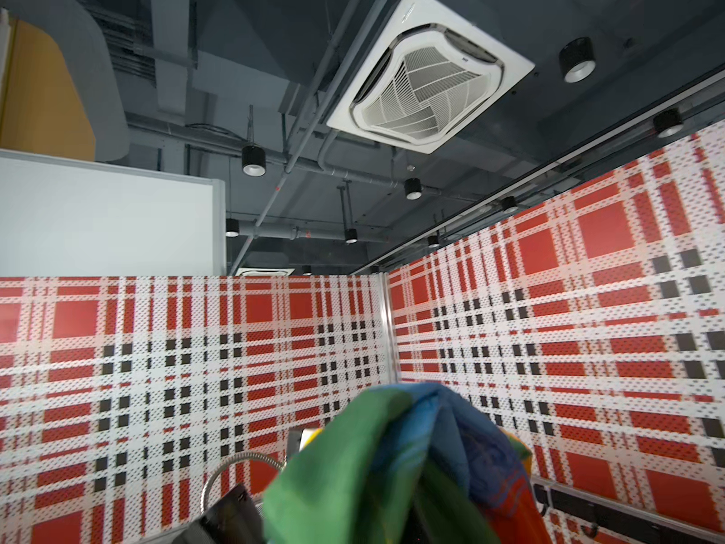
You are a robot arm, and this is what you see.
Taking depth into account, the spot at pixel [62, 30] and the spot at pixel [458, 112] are 200.0 cm apart.
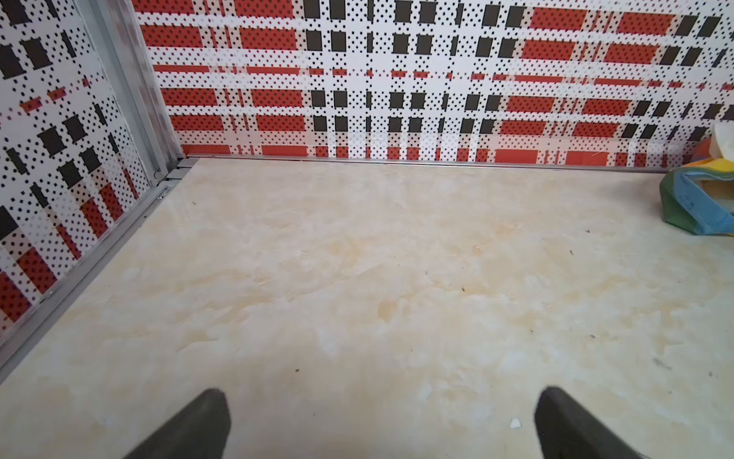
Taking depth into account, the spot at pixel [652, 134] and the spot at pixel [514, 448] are 53.3 cm apart.
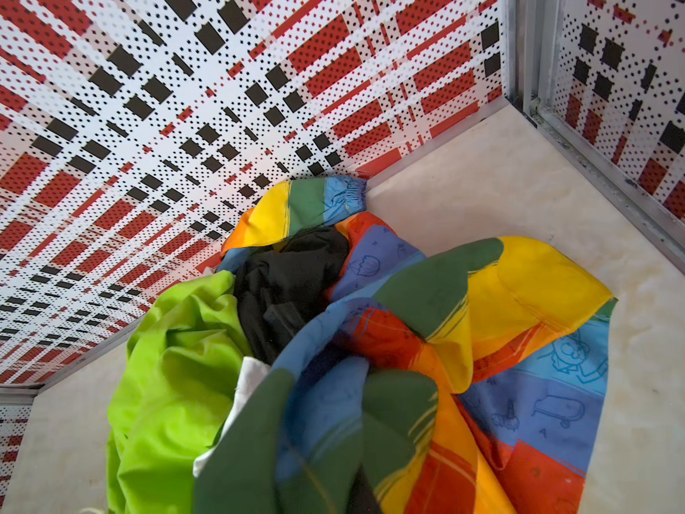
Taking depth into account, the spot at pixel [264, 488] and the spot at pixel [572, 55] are 43.9 cm apart.
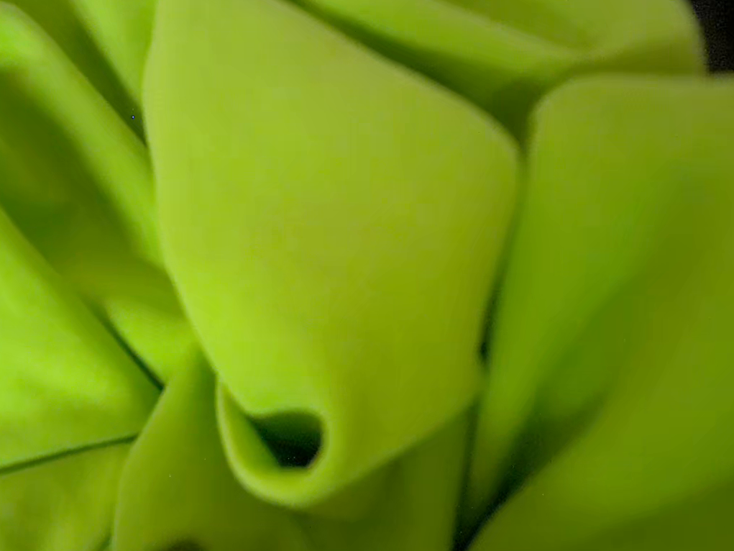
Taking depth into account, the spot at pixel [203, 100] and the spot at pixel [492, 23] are 3.7 cm apart.
